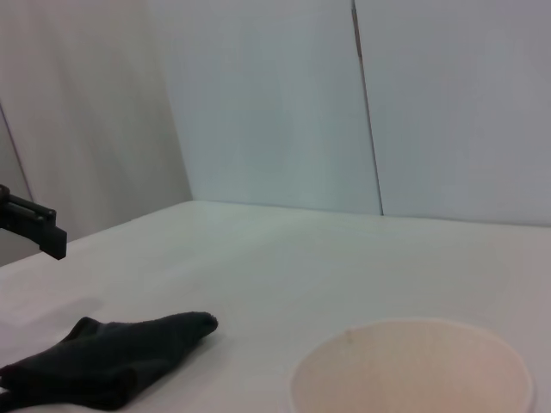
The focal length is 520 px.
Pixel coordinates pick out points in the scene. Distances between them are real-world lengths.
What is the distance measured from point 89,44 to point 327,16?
842mm

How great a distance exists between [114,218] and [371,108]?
104.6 cm

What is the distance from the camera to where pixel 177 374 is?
0.340 metres

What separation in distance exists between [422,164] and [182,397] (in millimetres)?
330

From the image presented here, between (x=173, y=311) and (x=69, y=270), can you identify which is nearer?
(x=173, y=311)

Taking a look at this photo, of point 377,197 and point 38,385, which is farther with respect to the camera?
point 377,197

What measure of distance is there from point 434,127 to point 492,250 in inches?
5.22

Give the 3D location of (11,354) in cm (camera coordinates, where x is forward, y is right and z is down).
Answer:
(42.2, -21.6, 11.8)

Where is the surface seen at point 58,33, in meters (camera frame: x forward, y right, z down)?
(1.290, -0.546, -0.427)

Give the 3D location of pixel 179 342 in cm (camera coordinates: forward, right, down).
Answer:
(34.9, -6.8, 8.9)

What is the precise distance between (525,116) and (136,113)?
36.08 inches

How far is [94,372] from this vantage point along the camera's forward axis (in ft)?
1.103

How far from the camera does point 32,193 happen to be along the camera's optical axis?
178.0cm

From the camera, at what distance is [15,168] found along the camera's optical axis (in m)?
1.753

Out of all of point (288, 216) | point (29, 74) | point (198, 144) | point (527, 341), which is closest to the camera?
point (527, 341)

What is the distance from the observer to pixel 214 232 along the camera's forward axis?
0.658 metres

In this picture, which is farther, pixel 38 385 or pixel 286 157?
pixel 286 157

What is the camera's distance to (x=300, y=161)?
0.652m

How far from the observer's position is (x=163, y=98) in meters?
1.091

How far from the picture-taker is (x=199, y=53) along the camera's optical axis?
72.8 centimetres

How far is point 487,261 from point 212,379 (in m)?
0.235

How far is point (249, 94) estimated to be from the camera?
2.235ft

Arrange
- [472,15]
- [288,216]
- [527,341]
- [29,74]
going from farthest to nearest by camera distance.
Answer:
1. [29,74]
2. [288,216]
3. [472,15]
4. [527,341]
